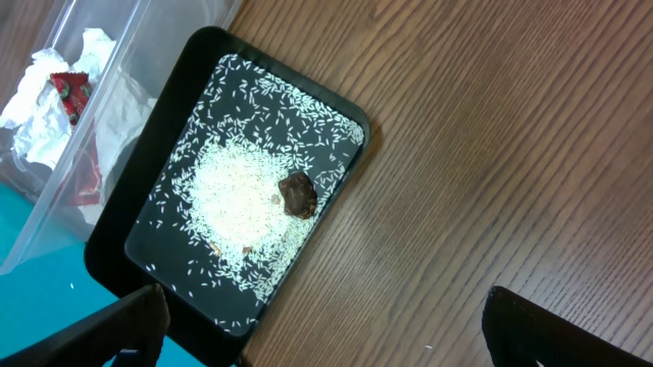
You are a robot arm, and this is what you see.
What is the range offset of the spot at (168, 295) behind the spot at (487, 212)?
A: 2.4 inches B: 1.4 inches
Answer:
A
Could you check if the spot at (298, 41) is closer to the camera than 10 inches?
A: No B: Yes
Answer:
A
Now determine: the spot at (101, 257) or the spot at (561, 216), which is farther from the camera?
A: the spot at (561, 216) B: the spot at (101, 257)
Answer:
B
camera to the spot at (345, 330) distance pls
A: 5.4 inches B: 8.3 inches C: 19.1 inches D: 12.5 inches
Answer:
D
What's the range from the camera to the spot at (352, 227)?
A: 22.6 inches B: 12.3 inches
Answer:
B
